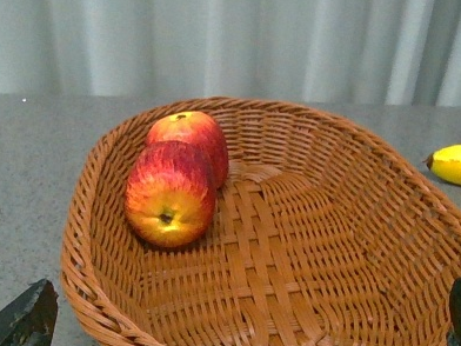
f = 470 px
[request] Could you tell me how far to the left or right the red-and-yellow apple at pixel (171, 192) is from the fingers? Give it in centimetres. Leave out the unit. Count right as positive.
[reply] -3.0
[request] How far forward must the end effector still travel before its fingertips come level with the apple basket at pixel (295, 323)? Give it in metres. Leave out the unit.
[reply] 0.126
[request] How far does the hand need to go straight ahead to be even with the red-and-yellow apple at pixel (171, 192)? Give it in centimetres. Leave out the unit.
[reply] 19.3
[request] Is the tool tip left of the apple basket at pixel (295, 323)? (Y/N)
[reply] Y.
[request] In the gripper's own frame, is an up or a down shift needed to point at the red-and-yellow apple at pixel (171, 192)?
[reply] down
